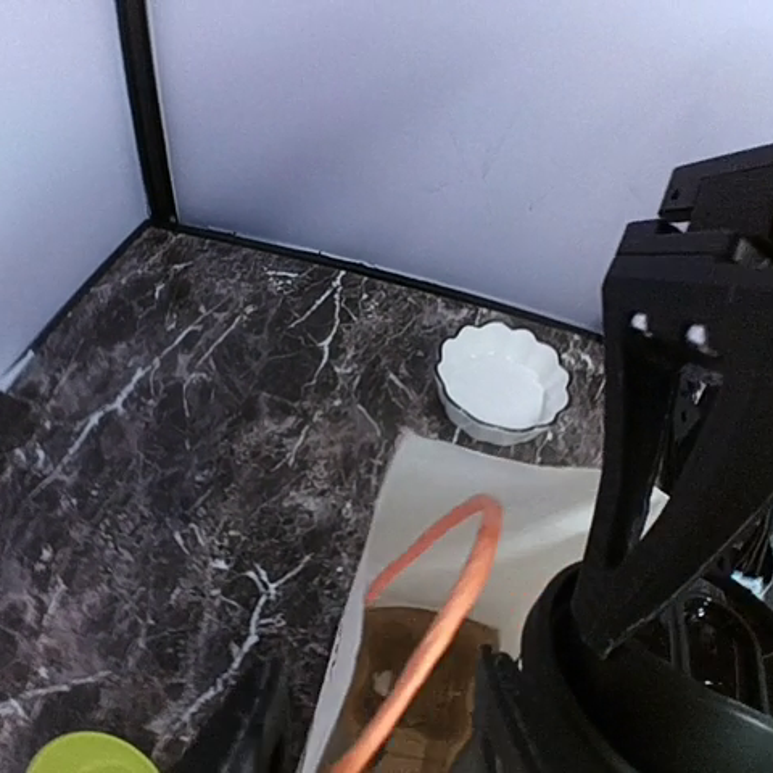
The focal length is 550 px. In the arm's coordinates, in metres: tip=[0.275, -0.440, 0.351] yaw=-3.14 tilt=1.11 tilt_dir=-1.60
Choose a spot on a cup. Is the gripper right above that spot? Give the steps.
Cup: at (672, 685)
Spot straight below the gripper: (347, 751)
Gap right in the picture ≈ 0.053 m
Gap up in the picture ≈ -0.007 m (as if seen from straight overhead; perspective puts the point's pixel above the landing spot)
Picture right, in the arm's axes = (cos(yaw), sin(yaw)) = (cos(-3.14), sin(-3.14)) = (-1.000, -0.002)
Picture up, in the arm's axes = (-sin(yaw), cos(yaw)) = (0.002, -1.000)
Move = gap right × picture right + gap up × picture up = 0.053 × (-1.000, -0.002) + (-0.007) × (0.002, -1.000) = (-0.053, 0.007) m
New position = tip + move = (0.275, -0.440) + (-0.053, 0.007) = (0.222, -0.433) m
Distance to move = √((-0.053)² + 0.007²) = 0.053 m
Lined up (within 0.02 m)? 0.053 ≥ 0.02, so no
